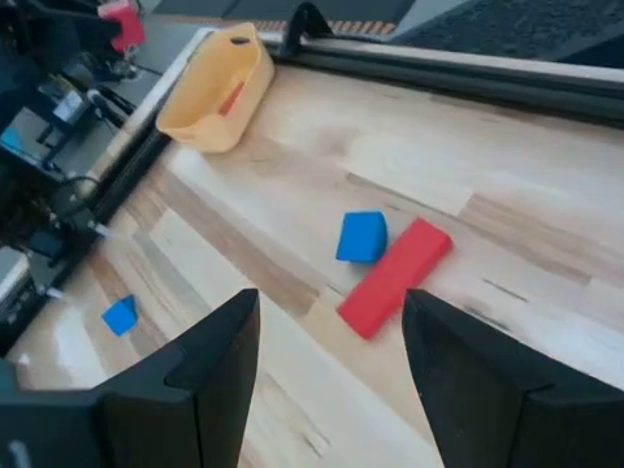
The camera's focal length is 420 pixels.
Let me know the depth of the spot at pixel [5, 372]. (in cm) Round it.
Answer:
Roughly 51 centimeters.
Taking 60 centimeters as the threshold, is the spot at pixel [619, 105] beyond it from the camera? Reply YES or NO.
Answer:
NO.
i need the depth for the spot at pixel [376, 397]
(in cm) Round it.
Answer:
27 centimeters, roughly.
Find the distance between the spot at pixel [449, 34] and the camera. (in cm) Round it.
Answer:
Maybe 80 centimeters.
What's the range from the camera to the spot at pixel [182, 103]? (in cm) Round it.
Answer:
The depth is 53 centimeters.
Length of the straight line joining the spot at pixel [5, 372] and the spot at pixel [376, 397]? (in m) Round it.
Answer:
0.49 meters
